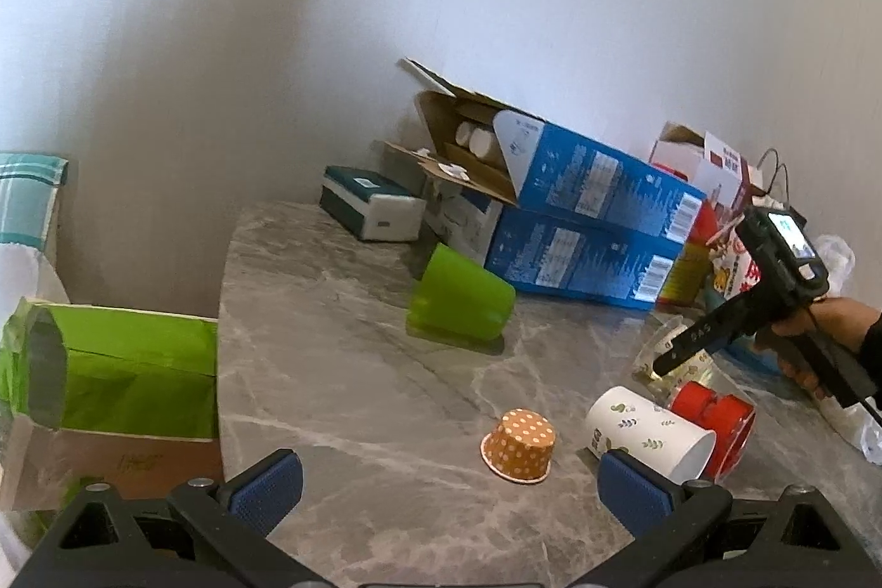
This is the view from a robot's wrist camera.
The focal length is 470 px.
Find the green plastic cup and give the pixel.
<458, 297>
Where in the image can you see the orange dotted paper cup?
<519, 443>
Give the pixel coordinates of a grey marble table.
<335, 340>
